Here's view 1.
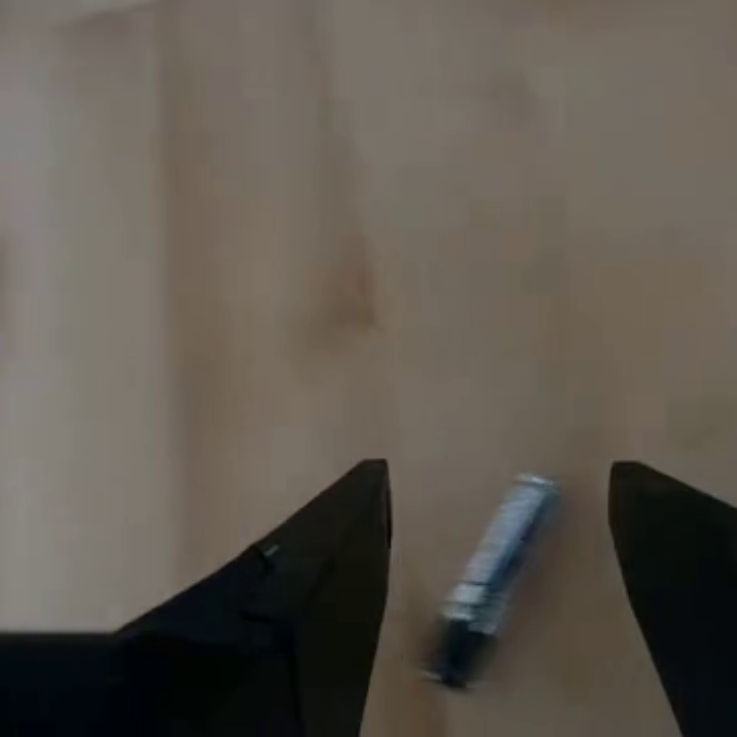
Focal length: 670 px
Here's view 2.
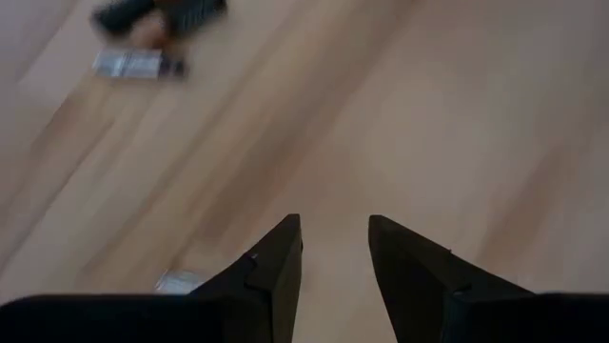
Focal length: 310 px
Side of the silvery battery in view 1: right.
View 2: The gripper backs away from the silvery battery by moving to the right.
